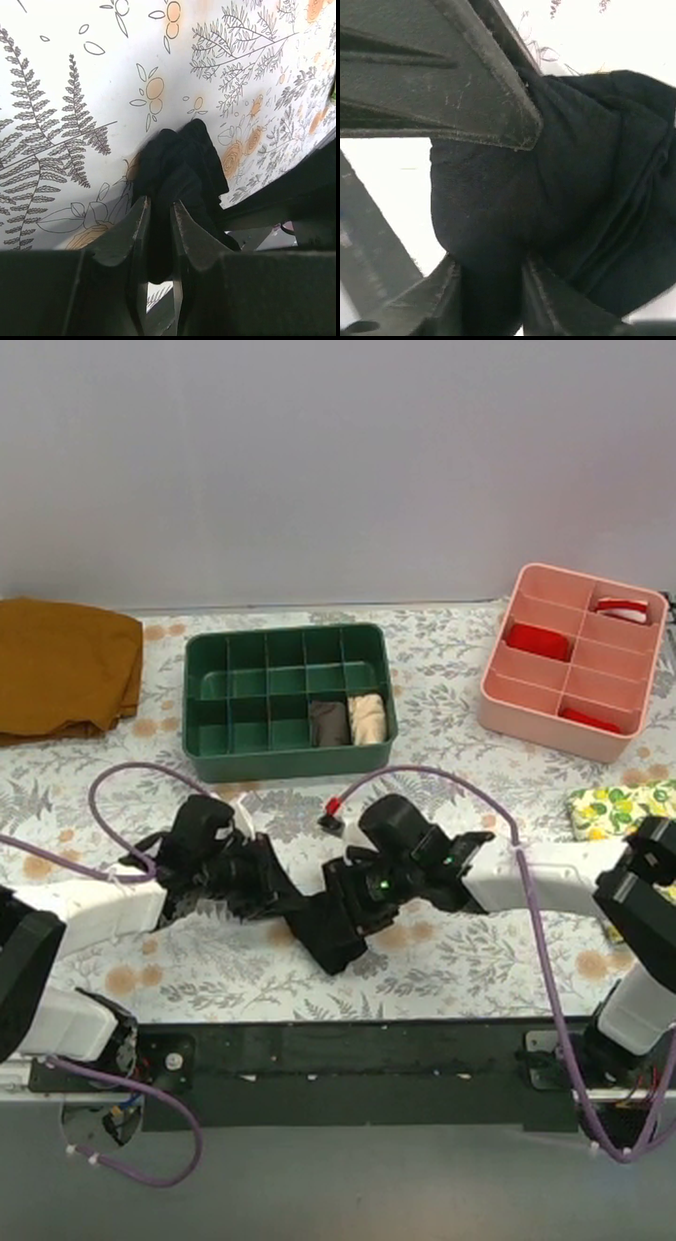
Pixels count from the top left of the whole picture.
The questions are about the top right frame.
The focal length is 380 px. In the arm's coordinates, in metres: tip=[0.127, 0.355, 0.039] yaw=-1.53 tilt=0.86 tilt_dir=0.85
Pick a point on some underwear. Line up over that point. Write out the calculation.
Underwear: pixel (604, 184)
Going straight down, the gripper lands at: (532, 235)
Offset right in the image ≈ 0.040 m
Offset up in the image ≈ 0.034 m
Image right, in the arm's axes = (cos(yaw), sin(yaw)) = (cos(-1.53), sin(-1.53)) = (0.041, -0.999)
Image up, in the arm's axes = (-sin(yaw), cos(yaw)) = (0.999, 0.041)
Move = offset right × image right + offset up × image up = 0.040 × (0.041, -0.999) + 0.034 × (0.999, 0.041) = (0.036, -0.039) m
Goal = tip + move = (0.127, 0.355) + (0.036, -0.039) = (0.163, 0.316) m
Length of the move = √(0.036² + (-0.039)²) = 0.053 m
Lined up before moving (within 0.02 m)? 0.053 ≥ 0.02, so no
